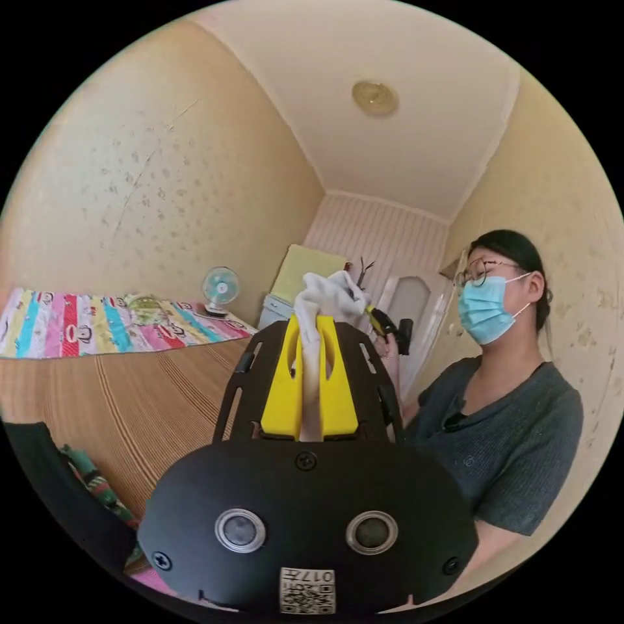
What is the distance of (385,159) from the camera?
1650mm

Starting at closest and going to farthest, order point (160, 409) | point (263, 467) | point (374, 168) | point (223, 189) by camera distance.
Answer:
1. point (263, 467)
2. point (160, 409)
3. point (223, 189)
4. point (374, 168)

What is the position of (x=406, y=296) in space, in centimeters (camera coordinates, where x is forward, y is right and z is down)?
(251.4, 139.3, -32.2)

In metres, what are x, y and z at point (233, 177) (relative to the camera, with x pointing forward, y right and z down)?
(1.453, -0.825, -1.449)

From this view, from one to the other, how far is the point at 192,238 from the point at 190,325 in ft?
2.83

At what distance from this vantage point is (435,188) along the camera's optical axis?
1696mm

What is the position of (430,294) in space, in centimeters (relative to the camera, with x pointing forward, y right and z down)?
(234.8, 172.0, -34.5)

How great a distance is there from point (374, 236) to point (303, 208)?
3.940ft

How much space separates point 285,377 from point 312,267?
2.67 meters

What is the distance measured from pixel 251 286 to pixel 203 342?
1.44 metres

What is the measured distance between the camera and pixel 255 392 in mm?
72

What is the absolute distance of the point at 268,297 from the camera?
2732mm

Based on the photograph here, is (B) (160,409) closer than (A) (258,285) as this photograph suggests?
Yes

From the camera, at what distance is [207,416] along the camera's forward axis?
61.4 centimetres

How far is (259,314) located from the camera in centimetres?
280.9

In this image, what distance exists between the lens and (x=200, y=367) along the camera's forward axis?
2.941 ft

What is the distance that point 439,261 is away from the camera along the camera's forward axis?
227.2 centimetres

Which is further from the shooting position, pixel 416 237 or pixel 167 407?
pixel 416 237

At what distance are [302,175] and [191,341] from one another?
8.646 ft

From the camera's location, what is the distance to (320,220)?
2.90 metres

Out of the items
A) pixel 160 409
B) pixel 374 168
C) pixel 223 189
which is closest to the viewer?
pixel 160 409

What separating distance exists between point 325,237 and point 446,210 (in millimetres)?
1967

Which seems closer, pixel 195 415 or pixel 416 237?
pixel 195 415
